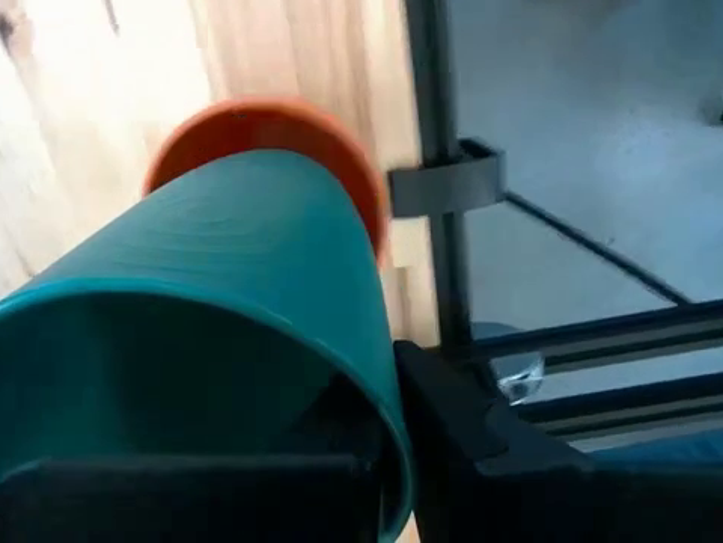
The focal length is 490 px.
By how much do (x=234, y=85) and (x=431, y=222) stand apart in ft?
0.393

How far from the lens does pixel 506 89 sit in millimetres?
895

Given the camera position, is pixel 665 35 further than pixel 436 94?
Yes

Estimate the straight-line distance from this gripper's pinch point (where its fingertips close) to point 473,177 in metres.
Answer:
0.163

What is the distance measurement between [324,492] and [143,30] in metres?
0.241

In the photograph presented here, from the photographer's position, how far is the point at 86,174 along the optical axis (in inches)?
9.45

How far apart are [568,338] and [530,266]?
0.814 m

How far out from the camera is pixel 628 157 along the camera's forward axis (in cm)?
96.5

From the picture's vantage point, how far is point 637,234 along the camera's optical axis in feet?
3.403

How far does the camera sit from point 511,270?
105.3 cm

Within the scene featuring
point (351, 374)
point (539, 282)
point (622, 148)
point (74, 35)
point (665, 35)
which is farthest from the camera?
point (539, 282)

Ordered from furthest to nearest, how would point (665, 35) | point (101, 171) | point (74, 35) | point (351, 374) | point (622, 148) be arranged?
point (622, 148), point (665, 35), point (101, 171), point (74, 35), point (351, 374)

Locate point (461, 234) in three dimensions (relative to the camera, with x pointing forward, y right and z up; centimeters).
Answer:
(26.5, 5.3, 2.0)

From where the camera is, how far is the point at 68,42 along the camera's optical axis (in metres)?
0.215

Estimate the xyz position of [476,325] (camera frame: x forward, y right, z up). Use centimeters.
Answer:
(29.7, 6.9, -3.2)

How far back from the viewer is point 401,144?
0.244 m

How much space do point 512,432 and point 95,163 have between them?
244 mm

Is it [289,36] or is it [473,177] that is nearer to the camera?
[289,36]

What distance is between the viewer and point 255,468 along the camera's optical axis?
1.33 inches

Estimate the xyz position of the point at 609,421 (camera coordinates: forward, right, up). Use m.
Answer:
(0.300, 0.149, -0.090)

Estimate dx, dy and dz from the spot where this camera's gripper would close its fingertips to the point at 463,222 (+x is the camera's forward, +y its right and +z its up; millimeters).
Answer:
(153, 50, 46)

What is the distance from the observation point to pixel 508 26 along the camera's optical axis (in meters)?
0.851

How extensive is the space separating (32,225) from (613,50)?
3.130 feet

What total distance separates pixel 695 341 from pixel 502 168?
0.479ft

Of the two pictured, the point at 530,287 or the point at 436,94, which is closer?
the point at 436,94

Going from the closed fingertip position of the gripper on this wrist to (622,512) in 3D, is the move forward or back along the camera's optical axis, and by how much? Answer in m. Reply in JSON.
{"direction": "back", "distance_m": 0.074}

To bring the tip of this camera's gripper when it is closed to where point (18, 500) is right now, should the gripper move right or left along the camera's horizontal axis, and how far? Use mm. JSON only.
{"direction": "left", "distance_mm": 28}
